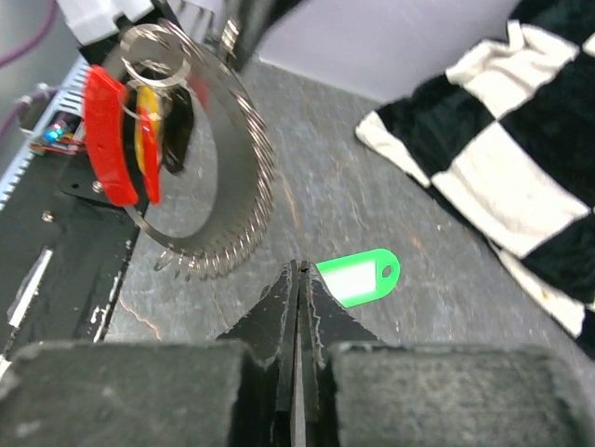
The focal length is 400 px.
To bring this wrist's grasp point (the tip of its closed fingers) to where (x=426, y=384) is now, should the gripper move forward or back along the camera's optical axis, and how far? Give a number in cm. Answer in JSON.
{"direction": "back", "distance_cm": 11.8}

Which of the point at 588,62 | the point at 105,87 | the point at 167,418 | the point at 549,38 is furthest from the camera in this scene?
the point at 549,38

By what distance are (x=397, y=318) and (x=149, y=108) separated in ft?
1.208

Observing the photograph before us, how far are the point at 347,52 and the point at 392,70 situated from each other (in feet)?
0.296

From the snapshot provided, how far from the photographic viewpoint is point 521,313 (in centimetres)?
52.9

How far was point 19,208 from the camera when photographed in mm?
368

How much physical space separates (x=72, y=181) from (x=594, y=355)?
0.666 metres

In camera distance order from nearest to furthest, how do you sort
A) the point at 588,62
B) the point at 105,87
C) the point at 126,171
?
the point at 105,87, the point at 126,171, the point at 588,62

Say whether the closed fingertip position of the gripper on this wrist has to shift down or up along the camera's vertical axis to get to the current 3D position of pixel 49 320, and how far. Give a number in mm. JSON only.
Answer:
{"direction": "down", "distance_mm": 62}

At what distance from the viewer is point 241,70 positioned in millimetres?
155

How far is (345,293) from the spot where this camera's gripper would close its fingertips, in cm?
2.7

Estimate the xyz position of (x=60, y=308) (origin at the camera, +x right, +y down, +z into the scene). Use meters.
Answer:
(-0.198, 0.071, 0.337)

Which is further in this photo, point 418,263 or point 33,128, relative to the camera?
point 418,263

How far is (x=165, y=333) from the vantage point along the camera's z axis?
0.358 metres

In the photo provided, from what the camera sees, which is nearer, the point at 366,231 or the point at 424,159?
the point at 366,231

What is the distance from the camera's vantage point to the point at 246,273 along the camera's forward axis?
0.419m

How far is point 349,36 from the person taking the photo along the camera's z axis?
0.671m

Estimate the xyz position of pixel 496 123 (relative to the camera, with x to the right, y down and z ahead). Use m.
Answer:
(0.262, -0.131, 0.521)

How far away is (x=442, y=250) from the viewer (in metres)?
0.541

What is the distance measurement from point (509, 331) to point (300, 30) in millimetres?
552

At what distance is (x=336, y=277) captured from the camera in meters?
0.162

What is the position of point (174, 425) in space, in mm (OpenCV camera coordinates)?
(-9, 15, 30)

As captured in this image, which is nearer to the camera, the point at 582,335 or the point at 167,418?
the point at 167,418

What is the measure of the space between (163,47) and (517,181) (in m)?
0.491

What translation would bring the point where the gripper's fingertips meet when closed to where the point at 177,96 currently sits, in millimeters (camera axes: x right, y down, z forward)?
(-51, -70, 18)

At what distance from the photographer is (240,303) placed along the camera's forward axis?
399 mm

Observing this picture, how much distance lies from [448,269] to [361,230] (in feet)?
0.426
